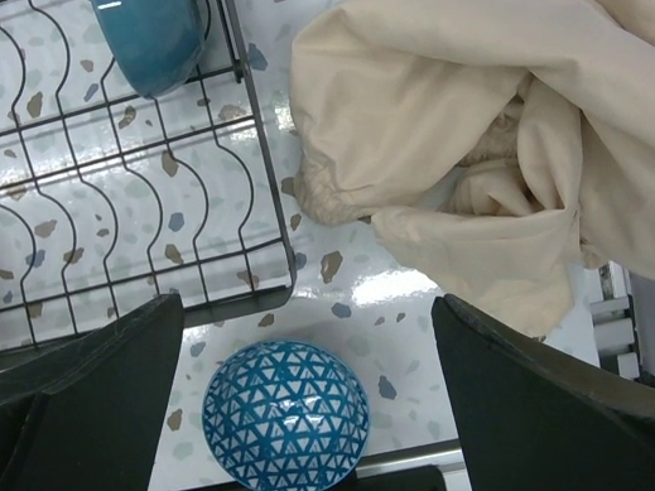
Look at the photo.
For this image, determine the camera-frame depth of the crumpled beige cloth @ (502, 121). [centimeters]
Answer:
The camera is 32 centimeters from the crumpled beige cloth @ (502, 121).
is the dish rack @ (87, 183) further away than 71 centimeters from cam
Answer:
no
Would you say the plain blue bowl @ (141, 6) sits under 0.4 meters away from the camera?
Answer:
yes
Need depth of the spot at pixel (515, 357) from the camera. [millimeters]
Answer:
Its depth is about 93 millimeters.
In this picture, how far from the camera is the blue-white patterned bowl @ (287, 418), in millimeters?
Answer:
Roughly 394 millimeters.
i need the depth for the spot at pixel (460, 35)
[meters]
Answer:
0.25 meters.
